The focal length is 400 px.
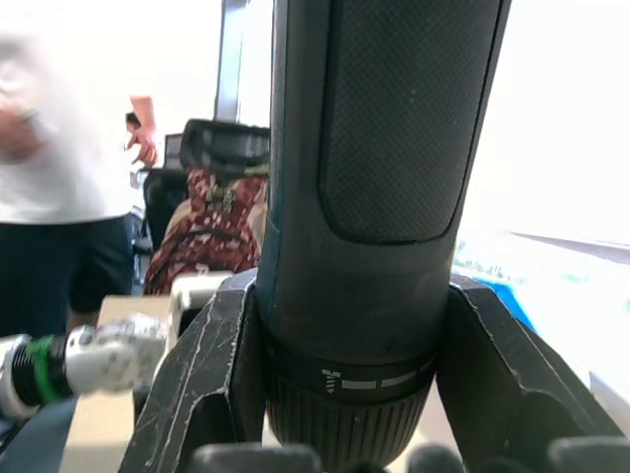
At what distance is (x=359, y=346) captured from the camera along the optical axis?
7.2 cm

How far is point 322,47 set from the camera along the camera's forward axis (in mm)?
56

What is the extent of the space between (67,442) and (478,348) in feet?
1.62

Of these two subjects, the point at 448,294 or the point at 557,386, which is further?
the point at 448,294

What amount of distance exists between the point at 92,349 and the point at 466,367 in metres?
0.35

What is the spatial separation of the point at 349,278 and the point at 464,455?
0.04m

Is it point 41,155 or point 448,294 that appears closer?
point 448,294

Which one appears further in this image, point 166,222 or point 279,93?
point 166,222

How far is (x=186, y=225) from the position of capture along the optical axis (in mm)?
900

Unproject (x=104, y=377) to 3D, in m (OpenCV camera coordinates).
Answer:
(-0.180, 0.121, 0.337)

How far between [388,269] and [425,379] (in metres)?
0.03

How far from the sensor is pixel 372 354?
7.2cm

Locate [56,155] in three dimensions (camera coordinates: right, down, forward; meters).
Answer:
(-0.569, -0.178, 0.866)

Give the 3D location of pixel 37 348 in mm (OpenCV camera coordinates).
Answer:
(-241, 97, 343)

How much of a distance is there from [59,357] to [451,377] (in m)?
0.37

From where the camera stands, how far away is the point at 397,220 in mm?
63

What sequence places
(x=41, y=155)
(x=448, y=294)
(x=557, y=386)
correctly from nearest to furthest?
(x=557, y=386), (x=448, y=294), (x=41, y=155)

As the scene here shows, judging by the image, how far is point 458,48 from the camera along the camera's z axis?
5.5cm

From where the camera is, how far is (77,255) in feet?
3.07

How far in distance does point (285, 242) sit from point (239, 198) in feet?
2.89

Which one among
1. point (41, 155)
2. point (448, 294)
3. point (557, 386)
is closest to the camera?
point (557, 386)

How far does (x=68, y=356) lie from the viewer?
33.8cm

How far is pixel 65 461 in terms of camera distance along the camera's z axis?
382mm
